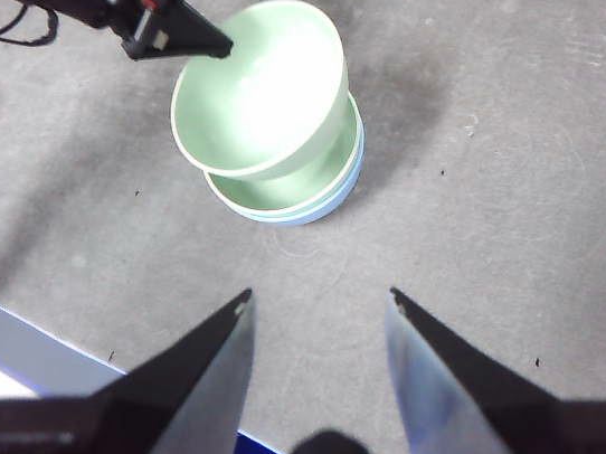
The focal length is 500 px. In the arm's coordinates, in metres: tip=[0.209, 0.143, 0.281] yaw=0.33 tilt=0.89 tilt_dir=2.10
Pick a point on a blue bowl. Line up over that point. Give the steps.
Blue bowl: pixel (349, 177)
Where the gripper would land: (403, 412)
Error right in the image ≈ -0.026 m
Error up in the image ≈ 0.164 m
Image right, in the arm's axes = (cos(yaw), sin(yaw)) = (cos(0.33), sin(0.33)) = (0.946, 0.324)
Image up, in the arm's axes = (-sin(yaw), cos(yaw)) = (-0.324, 0.946)
Move = error right × image right + error up × image up = -0.026 × (0.946, 0.324) + 0.164 × (-0.324, 0.946) = (-0.078, 0.147) m
Target = tip + move = (0.209, 0.143) + (-0.078, 0.147) = (0.131, 0.290) m
Length of the move = √((-0.078)² + 0.147²) = 0.166 m
Lined up before moving (within 0.02 m)? 0.166 ≥ 0.02, so no
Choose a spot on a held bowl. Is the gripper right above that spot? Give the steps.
Held bowl: pixel (258, 88)
Where the gripper would land: (403, 412)
Error right in the image ≈ -0.091 m
Error up in the image ≈ 0.228 m
Image right, in the arm's axes = (cos(yaw), sin(yaw)) = (cos(0.33), sin(0.33)) = (0.946, 0.324)
Image up, in the arm's axes = (-sin(yaw), cos(yaw)) = (-0.324, 0.946)
Move = error right × image right + error up × image up = -0.091 × (0.946, 0.324) + 0.228 × (-0.324, 0.946) = (-0.160, 0.186) m
Target = tip + move = (0.209, 0.143) + (-0.160, 0.186) = (0.049, 0.329) m
Length of the move = √((-0.160)² + 0.186²) = 0.245 m
Lined up (within 0.02 m)? 0.245 ≥ 0.02, so no
